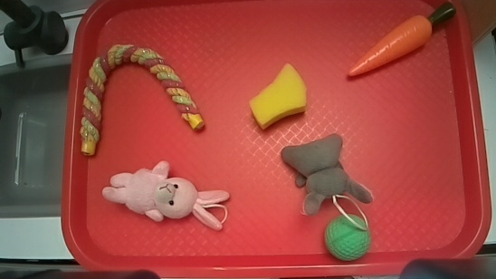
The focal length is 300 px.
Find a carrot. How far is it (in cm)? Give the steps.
Position in the image: (395, 44)
Endpoints: (393, 29), (409, 53)
Apparent size = √((409 − 393)² + (53 − 29)²) = 29 px
True size ≈ 2.9 cm
Depth = focal length × true size / apparent size = 300 × 2.9 / 29 = 30.0 cm
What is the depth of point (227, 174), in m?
0.30
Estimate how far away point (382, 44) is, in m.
0.30
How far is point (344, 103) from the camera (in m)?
0.31
